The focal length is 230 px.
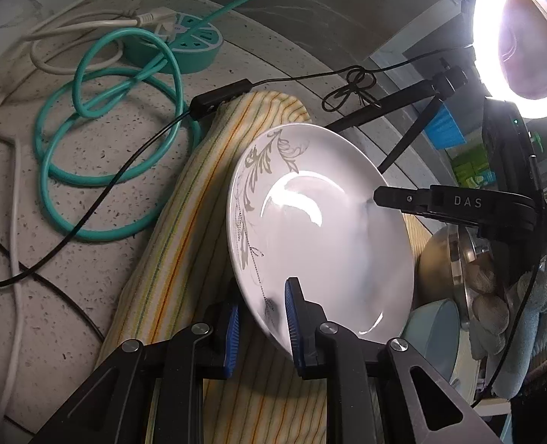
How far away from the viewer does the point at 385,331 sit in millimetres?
162

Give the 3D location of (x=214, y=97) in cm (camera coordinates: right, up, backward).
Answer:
(-4.8, 10.4, -16.9)

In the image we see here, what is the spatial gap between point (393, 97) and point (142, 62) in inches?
11.09

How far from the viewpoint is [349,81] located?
0.714 ft

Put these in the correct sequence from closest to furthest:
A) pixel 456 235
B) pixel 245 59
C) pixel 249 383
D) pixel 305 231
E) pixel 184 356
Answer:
1. pixel 184 356
2. pixel 249 383
3. pixel 305 231
4. pixel 456 235
5. pixel 245 59

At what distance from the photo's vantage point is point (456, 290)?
0.176 m

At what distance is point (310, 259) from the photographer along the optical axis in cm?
16.0

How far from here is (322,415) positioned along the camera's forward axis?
126 millimetres

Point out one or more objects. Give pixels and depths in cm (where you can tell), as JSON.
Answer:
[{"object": "striped cloth", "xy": [178, 237], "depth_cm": 11.3}, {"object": "lit ring light", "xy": [522, 44]}, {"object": "white plate", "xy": [317, 237], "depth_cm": 17.0}, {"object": "pale blue bowl", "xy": [439, 336]}]

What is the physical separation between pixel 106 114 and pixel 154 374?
190 mm

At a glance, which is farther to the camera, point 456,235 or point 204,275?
point 456,235

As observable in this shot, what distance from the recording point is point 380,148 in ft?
1.247

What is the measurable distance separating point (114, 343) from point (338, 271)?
157 mm

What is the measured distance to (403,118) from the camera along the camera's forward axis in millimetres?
327

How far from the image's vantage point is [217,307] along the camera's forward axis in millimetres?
92

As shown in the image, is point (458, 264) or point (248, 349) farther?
point (458, 264)

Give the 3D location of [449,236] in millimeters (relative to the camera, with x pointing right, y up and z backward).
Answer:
(198, -16, -206)

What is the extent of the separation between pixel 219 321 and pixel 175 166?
0.127m
